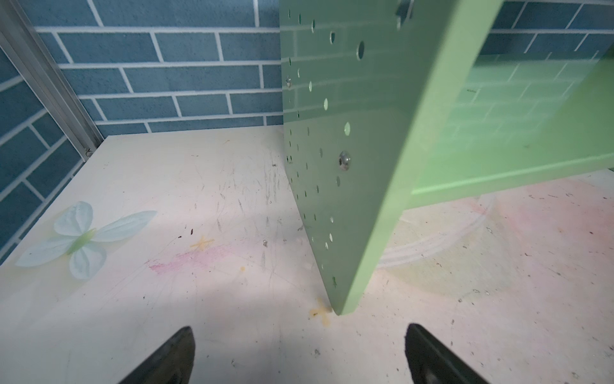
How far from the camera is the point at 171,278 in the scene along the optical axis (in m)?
0.201

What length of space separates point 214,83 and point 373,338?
0.414 meters

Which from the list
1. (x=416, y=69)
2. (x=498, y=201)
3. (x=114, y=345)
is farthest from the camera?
(x=498, y=201)

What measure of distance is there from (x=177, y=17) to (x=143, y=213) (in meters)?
0.266

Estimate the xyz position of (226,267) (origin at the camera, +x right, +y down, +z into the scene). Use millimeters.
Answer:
(-70, 52, 210)

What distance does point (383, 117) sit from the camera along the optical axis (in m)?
0.076

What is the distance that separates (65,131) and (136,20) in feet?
0.683

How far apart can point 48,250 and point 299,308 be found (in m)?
0.264

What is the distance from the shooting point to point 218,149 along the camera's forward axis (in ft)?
1.151

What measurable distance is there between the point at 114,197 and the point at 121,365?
20.2 centimetres

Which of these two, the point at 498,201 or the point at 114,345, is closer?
the point at 114,345

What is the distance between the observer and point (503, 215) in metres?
0.263

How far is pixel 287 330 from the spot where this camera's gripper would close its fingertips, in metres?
0.086

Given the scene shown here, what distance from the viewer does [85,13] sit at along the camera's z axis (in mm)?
289

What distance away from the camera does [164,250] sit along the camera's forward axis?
22.2 cm

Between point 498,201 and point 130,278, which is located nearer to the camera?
point 130,278

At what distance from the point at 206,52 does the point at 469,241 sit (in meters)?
0.439

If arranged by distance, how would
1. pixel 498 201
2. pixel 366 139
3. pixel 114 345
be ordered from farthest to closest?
pixel 498 201 → pixel 114 345 → pixel 366 139

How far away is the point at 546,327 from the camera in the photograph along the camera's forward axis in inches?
6.99

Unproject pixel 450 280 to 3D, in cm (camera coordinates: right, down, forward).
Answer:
(14.4, 6.2, 20.3)

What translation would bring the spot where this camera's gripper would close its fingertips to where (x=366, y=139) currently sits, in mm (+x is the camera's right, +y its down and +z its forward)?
(29, -78, -6)

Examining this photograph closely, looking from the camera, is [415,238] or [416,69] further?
[415,238]

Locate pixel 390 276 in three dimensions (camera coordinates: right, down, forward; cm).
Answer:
(8.8, 5.9, 20.4)

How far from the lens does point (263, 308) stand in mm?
183

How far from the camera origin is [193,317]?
0.580ft

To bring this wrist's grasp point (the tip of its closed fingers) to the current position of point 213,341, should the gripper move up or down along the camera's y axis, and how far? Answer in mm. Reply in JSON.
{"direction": "down", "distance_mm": 43}

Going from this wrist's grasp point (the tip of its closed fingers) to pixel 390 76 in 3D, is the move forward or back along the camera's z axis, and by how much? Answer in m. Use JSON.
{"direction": "back", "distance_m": 0.025}
